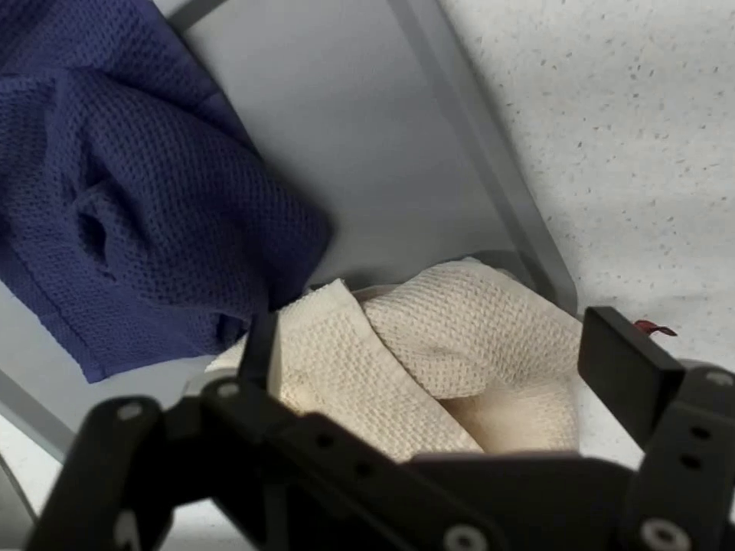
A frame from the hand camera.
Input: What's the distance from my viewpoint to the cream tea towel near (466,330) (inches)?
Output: I'd say 12.1 inches.
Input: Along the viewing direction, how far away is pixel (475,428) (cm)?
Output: It's 37.4 centimetres away.
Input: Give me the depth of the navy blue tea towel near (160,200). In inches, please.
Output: About 10.1 inches.
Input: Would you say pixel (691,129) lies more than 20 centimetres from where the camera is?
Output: yes
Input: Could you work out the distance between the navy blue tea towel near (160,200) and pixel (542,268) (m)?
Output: Around 0.220 metres.
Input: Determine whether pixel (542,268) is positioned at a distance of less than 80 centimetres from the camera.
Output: yes
